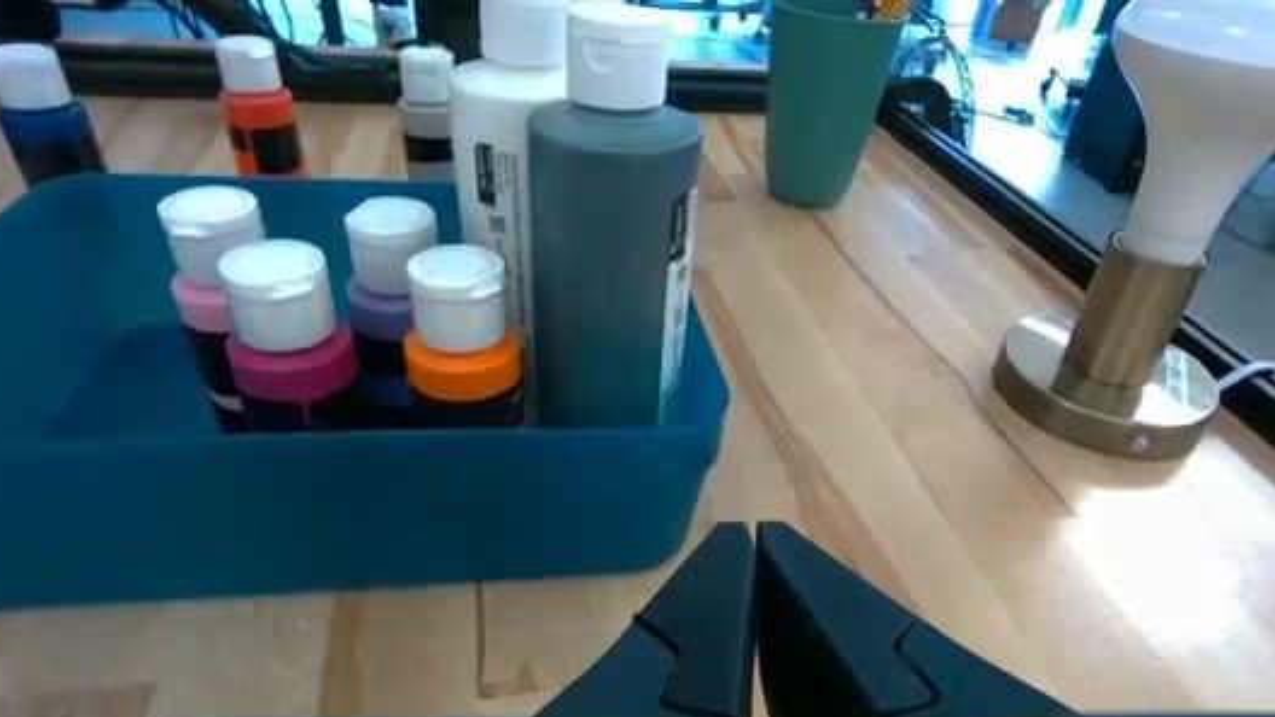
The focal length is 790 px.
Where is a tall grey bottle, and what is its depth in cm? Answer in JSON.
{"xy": [614, 146], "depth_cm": 20.3}
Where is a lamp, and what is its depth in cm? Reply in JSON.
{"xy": [1247, 68], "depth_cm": 25.5}
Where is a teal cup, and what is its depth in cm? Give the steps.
Position in the image: (829, 56)
Opposite edges: (769, 101), (875, 106)
Size in the image = √((875 - 769)² + (106 - 101)²) = 106 px
Actual size ≈ 6.8 cm
Depth = focal length × actual size / size in the image = 790 × 6.8 / 106 = 50.7 cm
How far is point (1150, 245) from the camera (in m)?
0.32
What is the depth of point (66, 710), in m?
0.21
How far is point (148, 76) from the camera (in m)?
0.61
